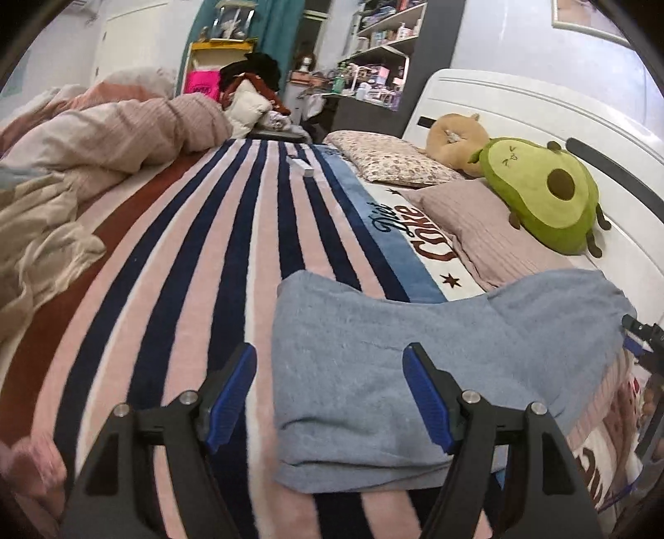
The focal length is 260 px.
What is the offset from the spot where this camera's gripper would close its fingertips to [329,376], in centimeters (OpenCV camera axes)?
(0.0, 3.6, 4.4)

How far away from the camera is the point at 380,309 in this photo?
0.247 metres

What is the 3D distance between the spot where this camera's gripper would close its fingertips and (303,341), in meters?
0.066

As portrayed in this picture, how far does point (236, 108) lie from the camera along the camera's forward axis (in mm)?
1359

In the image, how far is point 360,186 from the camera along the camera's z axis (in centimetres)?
65.3

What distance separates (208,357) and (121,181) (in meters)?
0.544

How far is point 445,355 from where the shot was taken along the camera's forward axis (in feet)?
0.741

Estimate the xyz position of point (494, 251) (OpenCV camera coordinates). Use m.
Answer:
(0.297, -0.049, 0.386)

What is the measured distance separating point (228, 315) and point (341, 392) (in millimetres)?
133

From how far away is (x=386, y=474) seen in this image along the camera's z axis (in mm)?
126

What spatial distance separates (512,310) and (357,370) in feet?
0.806

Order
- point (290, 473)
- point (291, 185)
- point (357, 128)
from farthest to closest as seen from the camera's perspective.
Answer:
1. point (357, 128)
2. point (291, 185)
3. point (290, 473)

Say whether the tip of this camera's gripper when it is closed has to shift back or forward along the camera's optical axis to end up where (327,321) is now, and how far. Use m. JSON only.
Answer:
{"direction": "forward", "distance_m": 0.084}

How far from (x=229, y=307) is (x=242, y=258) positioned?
0.091 metres

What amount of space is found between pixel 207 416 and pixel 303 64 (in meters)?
3.029

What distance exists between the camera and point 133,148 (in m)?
0.381

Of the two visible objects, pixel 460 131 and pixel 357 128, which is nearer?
pixel 460 131

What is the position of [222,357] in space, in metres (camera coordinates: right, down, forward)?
(-0.090, 0.066, 0.194)

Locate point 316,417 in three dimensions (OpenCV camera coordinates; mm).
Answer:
(-8, 90, 148)

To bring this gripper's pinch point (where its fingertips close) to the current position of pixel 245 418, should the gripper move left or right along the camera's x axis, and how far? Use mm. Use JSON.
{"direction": "left", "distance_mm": 60}

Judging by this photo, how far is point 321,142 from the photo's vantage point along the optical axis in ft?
5.366

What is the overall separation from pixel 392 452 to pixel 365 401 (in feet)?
0.145

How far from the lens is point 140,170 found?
0.491 metres

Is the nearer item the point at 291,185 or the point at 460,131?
the point at 291,185

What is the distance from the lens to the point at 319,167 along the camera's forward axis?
2.401 ft

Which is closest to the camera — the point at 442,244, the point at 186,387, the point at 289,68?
the point at 186,387

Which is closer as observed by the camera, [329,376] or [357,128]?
[329,376]
